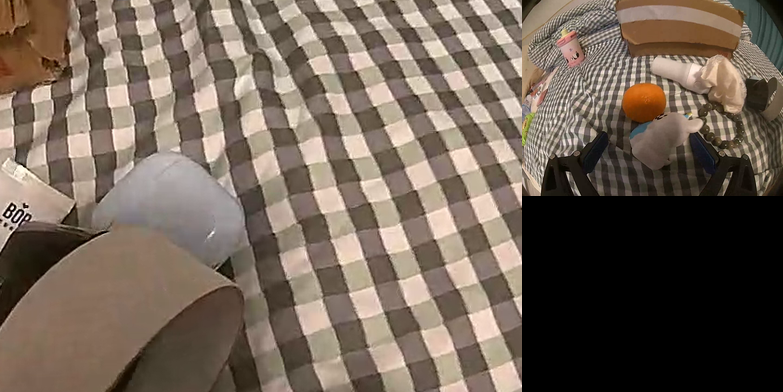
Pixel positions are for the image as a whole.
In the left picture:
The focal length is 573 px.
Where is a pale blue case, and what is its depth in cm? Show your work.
Location: (174, 210)
Edge pixels: (115, 183), (245, 225)
Apparent span = √((245 − 115)² + (225 − 183)²) = 137 px
Real span ≈ 4.7 cm
Depth = focal length × real span ÷ apparent span = 573 × 4.7 ÷ 137 = 19.7 cm
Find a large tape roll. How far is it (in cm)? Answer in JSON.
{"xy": [105, 358], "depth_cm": 11.7}
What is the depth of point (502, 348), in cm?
16.4
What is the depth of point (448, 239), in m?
0.185
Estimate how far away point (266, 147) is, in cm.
20.5
